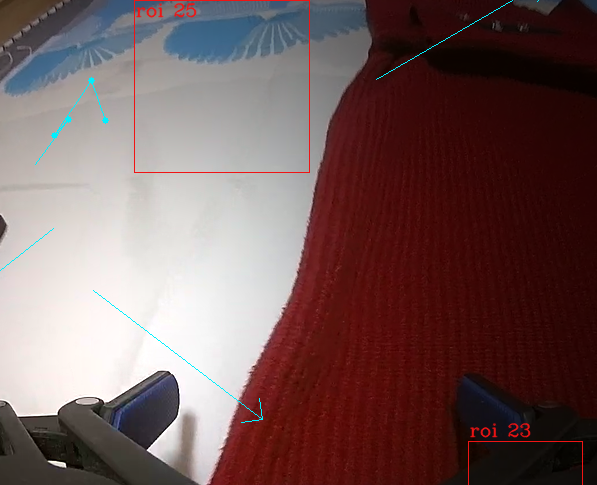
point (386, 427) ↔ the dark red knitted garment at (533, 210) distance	15.3 cm
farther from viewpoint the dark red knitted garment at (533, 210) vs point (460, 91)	Point (460, 91)
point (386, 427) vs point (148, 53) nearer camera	Point (386, 427)
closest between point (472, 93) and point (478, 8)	Point (472, 93)
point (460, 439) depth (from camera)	14.2 cm
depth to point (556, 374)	15.5 cm
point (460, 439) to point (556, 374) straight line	5.5 cm
